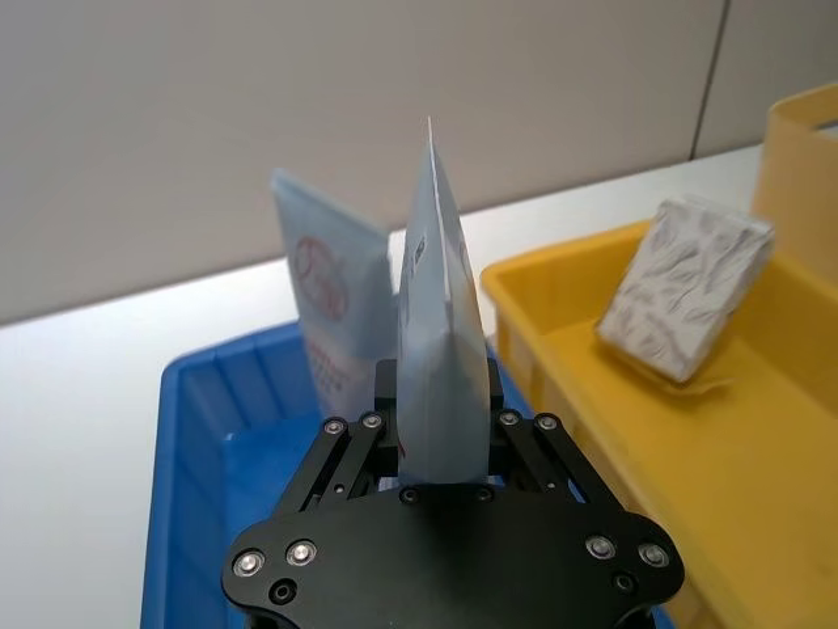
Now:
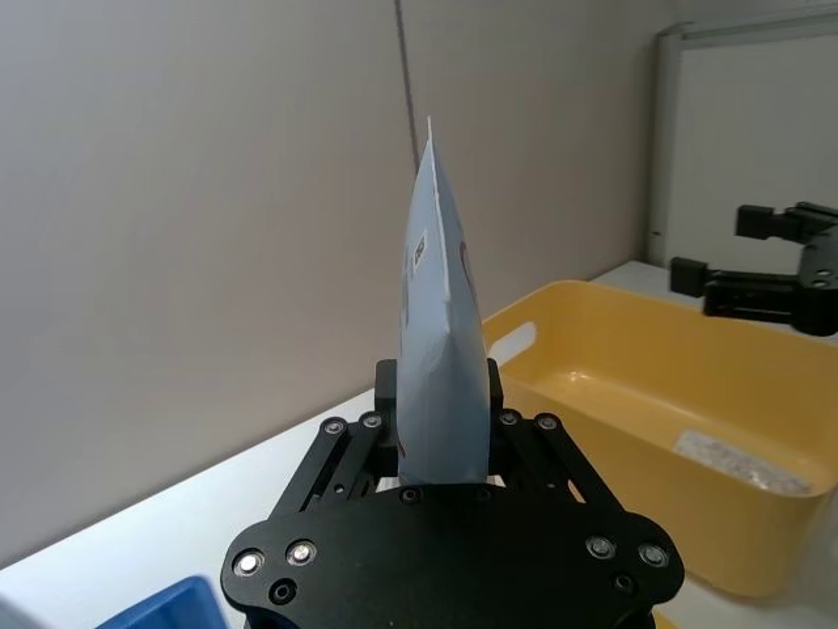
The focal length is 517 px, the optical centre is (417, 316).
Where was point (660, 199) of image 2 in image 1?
out of view
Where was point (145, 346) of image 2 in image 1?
[394, 68]
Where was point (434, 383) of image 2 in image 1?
moved
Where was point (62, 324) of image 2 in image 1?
[323, 19]
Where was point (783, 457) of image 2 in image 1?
out of view
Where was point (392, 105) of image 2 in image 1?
out of view
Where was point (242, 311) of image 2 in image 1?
[495, 49]
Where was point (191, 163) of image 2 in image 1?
out of view
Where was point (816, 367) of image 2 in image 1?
out of view
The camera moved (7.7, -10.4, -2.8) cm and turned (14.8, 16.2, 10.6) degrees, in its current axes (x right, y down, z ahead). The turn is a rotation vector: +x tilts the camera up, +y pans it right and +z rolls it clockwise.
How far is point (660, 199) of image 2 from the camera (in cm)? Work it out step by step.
Same point in image 1: out of view, so can't triangulate
Depth by eye ≈ 89.3 cm
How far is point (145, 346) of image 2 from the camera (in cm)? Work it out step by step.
Same point in image 1: (394, 68)
Lens distortion: small
Without the rotation = (394, 68) rotated by (-14.8, -16.2, -10.6) degrees = (217, 228)
Disparity in y = 228 - 346 = -118 px
Pixels from centre = 228 - 316 = -88 px
Depth = (focal length · move down - pixels from centre · move ahead) / disparity = (517 · (-10.4) - (-88) · (-2.8)) / (-118) = (-5376.8 - 246.4) / (-118) = -5623.2 / (-118) = 47.7 cm
